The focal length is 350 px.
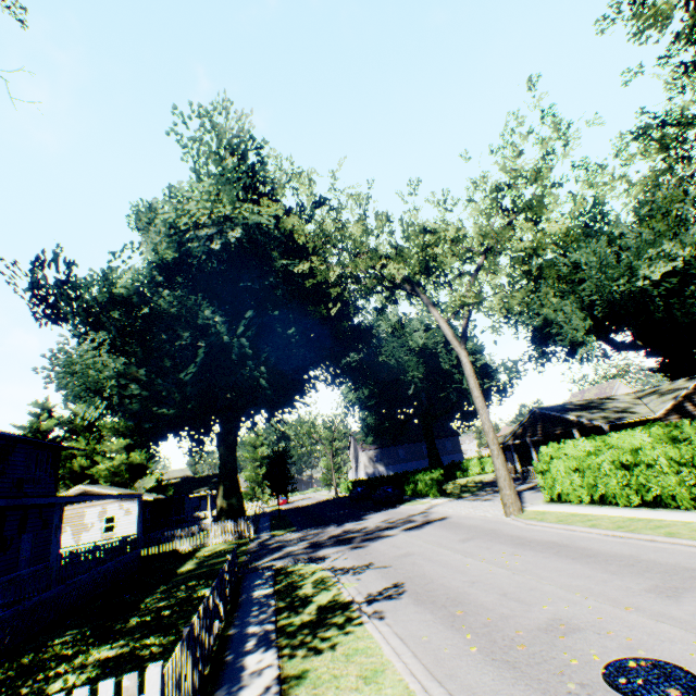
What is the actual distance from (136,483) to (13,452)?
22721 millimetres

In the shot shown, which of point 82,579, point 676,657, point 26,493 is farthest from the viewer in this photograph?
point 26,493

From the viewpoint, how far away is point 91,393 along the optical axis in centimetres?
2791

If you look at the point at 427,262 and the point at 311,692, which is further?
the point at 427,262

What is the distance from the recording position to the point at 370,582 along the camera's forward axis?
11.2 meters

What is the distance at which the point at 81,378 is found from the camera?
2669 cm

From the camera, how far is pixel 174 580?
16.9 meters

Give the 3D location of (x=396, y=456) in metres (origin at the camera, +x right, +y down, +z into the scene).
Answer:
(9.11, 20.37, 65.50)

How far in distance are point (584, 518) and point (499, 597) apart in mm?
8231

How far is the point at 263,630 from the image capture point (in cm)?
863

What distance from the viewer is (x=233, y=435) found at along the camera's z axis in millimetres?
31625

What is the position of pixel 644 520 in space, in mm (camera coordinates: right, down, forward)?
(10332, 6010, 12133)

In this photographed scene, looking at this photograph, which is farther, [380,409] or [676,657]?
[380,409]

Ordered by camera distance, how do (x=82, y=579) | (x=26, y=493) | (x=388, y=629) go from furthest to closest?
(x=26, y=493) > (x=82, y=579) > (x=388, y=629)

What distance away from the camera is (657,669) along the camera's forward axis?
4961 millimetres

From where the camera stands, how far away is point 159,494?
1571 inches

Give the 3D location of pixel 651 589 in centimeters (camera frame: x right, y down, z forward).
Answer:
(638, 508, 730)

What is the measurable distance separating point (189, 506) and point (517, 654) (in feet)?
231

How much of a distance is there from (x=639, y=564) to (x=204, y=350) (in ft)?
66.5

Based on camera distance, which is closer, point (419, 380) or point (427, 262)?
point (427, 262)

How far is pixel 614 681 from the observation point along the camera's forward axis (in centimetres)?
488

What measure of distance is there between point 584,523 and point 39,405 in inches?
2094

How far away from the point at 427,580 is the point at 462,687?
17.6 feet
